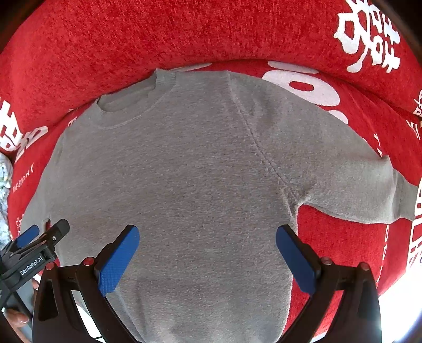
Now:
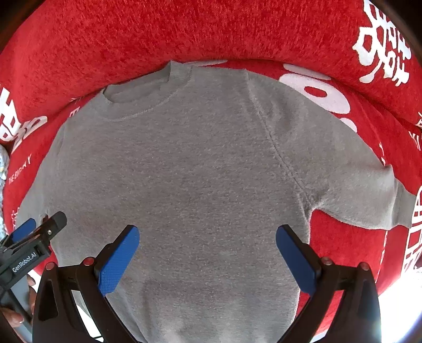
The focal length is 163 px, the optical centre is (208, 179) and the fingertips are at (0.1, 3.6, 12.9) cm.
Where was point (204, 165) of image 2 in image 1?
[187, 165]
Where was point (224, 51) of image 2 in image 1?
[205, 54]
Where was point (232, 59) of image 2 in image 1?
[215, 62]
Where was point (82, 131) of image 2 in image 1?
[79, 140]
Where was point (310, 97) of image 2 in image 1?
[294, 91]
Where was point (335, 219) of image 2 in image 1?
[325, 214]
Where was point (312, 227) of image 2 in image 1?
[300, 223]
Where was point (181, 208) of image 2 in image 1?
[167, 207]
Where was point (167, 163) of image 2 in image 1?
[154, 165]
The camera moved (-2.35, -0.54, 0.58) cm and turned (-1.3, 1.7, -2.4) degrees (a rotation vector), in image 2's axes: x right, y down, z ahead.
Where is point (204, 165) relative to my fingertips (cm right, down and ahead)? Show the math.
In image 1: (187, 165)
Lens distortion: small
Without the rotation = (187, 165) rotated by (1.3, -1.7, 2.4) degrees = (183, 160)
Shift in x = 183 - 204 = -21 px
Pixels from centre = 183 - 208 = -25 px
Depth = (focal length × move right - pixels from centre × move ahead) / shift = (163 × (-2.35) - (-25) × 0.58) / (-21) = (-383.05 - (-14.5)) / (-21) = -368.55 / (-21) = 17.6 cm
Right of the camera = (x - centre x) × depth / focal length = (204 - 208) × 17.6 / 163 = -0.4 cm
Down from the camera = (y - centre y) × depth / focal length = (165 - 179) × 17.6 / 163 = -1.5 cm
Offset = (right, down, depth) - fingertips = (-0.4, -1.5, 17.6) - (0.1, 3.6, 12.9) = (-0.5, -5.1, 4.7) cm
Between the fingers? no
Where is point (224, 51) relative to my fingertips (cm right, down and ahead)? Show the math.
In image 1: (205, 54)
Lens distortion: too large to triangulate
Depth ≈ 16.5 cm
Right of the camera ≈ 2.2 cm
Down from the camera ≈ -16.9 cm
Offset = (right, down, depth) - fingertips = (2.2, -16.9, 16.5) - (0.1, 3.6, 12.9) = (2.1, -20.5, 3.6) cm
Between the fingers? no
